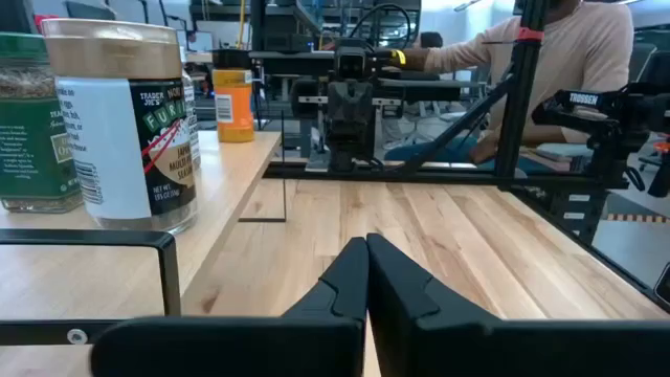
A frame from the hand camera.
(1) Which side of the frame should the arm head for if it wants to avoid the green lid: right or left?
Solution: right
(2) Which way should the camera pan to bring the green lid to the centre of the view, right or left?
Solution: left
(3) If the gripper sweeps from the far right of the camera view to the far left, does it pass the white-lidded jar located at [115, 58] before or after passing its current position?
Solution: after
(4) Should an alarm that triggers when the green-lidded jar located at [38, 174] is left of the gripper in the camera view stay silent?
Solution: no
